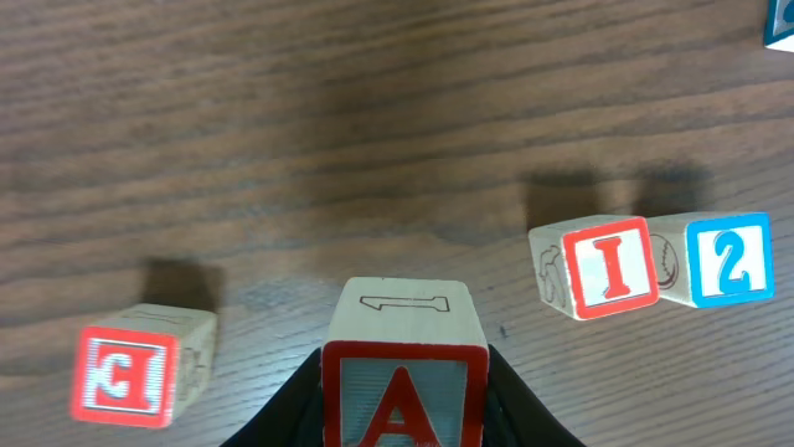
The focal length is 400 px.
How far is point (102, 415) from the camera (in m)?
0.124
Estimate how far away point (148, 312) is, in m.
0.143
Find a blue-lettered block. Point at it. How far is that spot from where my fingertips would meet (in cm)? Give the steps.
Where the fingertips would meet: pixel (396, 366), depth ≈ 9.5 cm
Blue-lettered block: pixel (712, 246), depth ≈ 13.3 cm
Ahead = object depth − fingertip depth = 13.3 − 9.5 = 3.8 cm
Right of the fingertips ≈ 10.5 cm
Down from the fingertips ≈ -2.6 cm
Distance = √(ahead² + right² + down²) = √(3.8² + 10.5² + (-2.6)²) = 11.5 cm
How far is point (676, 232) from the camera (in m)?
0.136
